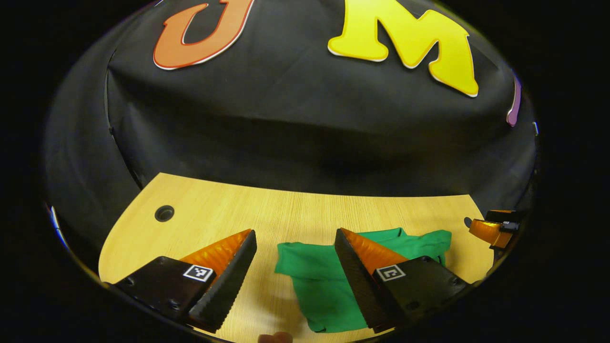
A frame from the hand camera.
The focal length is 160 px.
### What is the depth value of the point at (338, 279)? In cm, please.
about 17.3 centimeters

